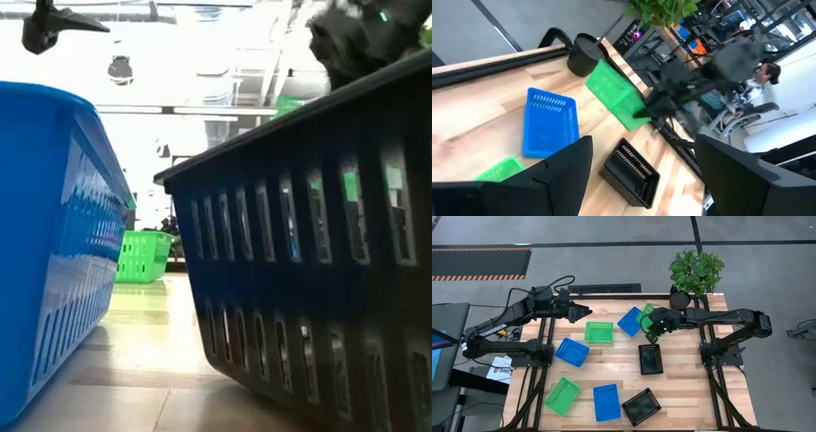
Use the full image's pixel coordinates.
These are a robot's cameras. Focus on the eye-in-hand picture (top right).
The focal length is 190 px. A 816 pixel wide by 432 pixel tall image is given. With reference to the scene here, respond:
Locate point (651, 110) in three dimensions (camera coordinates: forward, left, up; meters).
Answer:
(0.395, -0.052, -0.001)

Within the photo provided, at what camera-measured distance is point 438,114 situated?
337 mm

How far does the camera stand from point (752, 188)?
0.208ft

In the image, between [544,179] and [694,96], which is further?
[694,96]

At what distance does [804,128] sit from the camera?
12.387ft

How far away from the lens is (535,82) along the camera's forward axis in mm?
516

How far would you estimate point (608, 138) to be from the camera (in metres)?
0.59

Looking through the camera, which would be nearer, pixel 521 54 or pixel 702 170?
pixel 702 170

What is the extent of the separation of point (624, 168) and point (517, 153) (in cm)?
28.4

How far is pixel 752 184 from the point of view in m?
0.06

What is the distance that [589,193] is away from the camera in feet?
1.47

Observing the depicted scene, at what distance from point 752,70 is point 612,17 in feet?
12.53

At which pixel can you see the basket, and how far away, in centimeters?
(612, 96), 39.0 centimeters

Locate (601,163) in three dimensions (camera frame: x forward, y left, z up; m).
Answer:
(0.519, 0.065, -0.142)

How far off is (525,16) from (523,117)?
81.35 inches

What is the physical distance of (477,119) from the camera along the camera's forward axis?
0.37 m

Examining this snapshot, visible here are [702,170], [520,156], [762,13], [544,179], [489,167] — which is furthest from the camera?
[762,13]

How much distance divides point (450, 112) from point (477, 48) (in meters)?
1.45
